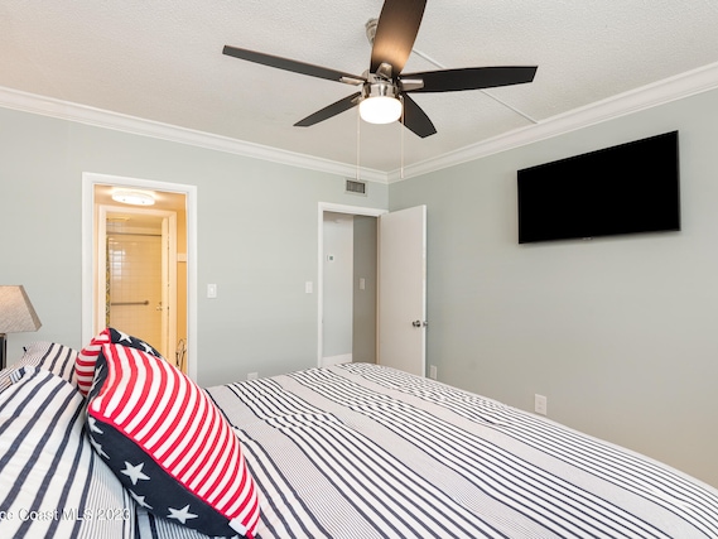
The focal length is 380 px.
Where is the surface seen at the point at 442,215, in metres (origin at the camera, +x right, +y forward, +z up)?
(0.79, 3.56, 0.51)

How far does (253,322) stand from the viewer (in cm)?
334

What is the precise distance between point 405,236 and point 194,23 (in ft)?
7.90

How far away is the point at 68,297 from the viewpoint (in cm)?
264

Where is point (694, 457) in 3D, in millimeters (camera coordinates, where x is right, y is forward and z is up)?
(1870, 2036, -1046)

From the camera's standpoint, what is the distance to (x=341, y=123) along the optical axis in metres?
2.76

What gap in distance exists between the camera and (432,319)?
11.9 feet

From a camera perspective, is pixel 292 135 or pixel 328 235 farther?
pixel 328 235

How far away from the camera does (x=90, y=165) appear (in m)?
2.72

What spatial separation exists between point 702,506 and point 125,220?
20.3ft

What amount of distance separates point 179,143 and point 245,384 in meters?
2.03

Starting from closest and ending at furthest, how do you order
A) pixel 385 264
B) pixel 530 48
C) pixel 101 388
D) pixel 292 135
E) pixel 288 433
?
pixel 101 388 → pixel 288 433 → pixel 530 48 → pixel 292 135 → pixel 385 264

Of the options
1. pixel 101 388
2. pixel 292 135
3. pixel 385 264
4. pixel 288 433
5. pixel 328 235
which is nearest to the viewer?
pixel 101 388

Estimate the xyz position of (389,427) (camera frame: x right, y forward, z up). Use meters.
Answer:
(0.12, 1.44, -0.60)

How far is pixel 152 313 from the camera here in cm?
566

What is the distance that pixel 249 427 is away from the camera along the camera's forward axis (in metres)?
1.45

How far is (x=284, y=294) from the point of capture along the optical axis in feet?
11.5

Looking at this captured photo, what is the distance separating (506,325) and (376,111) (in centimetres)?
213

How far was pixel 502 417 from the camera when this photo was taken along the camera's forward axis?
5.07ft

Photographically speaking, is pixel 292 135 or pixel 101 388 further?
pixel 292 135

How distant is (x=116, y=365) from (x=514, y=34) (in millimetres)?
2012

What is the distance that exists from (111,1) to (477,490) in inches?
88.2

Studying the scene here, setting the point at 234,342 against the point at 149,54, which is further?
the point at 234,342
